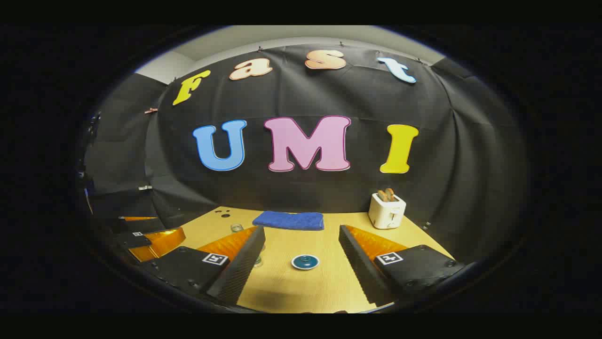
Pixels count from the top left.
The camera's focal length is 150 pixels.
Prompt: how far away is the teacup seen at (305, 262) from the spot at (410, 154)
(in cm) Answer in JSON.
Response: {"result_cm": 75.1}

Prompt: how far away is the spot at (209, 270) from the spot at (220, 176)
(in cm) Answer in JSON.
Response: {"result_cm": 80.9}

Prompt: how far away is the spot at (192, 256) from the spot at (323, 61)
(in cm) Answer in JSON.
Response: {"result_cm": 88.8}

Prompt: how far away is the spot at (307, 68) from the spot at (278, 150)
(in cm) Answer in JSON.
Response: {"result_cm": 50.7}

